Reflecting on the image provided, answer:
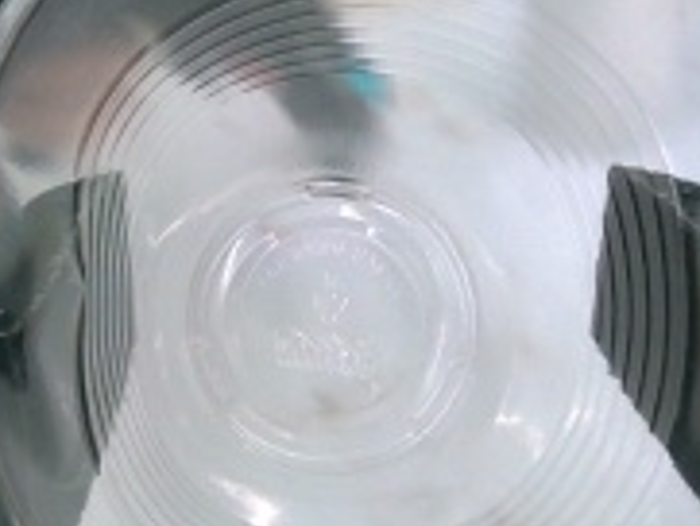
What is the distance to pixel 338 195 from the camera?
0.423ft

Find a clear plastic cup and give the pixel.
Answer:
(369, 292)

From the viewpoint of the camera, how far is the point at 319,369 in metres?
0.115

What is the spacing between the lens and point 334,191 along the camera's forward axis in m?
0.129

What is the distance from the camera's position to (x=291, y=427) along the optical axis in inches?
4.42

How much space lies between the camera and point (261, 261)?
12.2 cm
